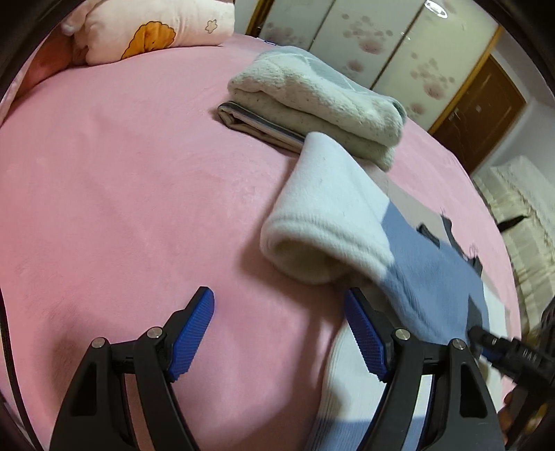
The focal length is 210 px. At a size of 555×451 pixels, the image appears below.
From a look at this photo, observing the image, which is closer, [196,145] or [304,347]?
[304,347]

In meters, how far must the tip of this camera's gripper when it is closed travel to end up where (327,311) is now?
0.040

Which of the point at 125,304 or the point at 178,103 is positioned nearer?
the point at 125,304

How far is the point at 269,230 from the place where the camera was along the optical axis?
122mm

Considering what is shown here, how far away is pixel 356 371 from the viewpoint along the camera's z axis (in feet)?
0.366

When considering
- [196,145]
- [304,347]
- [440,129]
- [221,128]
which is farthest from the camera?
[440,129]

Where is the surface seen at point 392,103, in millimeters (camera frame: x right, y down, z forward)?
(154, -175, 211)

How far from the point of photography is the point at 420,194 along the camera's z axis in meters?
0.322

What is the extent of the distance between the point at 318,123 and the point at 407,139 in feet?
1.796

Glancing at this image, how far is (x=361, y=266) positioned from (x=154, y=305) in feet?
0.389

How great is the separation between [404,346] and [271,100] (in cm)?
26.4

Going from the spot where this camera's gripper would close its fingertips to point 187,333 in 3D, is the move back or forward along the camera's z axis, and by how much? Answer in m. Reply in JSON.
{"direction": "back", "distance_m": 0.054}

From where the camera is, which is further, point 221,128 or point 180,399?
point 221,128

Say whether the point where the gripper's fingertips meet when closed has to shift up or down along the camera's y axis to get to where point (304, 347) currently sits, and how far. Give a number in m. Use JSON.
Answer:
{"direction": "down", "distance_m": 0.033}

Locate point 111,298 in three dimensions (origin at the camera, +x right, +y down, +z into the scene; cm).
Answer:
(-9.5, 3.6, 9.4)

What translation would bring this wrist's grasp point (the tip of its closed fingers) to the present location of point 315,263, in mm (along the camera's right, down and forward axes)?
(27, -16, 9)

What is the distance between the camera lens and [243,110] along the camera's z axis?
226mm

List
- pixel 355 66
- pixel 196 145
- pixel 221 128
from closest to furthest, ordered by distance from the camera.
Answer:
pixel 196 145 < pixel 221 128 < pixel 355 66

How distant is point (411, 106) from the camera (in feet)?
4.781

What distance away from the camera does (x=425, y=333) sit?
0.374 ft

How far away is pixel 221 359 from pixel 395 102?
1.071 feet

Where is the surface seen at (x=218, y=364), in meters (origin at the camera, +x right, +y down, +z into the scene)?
(-0.031, 0.069, 0.097)

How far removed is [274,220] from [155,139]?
16.1 cm

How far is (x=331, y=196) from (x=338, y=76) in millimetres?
259

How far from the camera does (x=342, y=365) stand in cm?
11.2

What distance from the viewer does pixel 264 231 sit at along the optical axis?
0.411ft

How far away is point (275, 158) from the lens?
22.0 centimetres
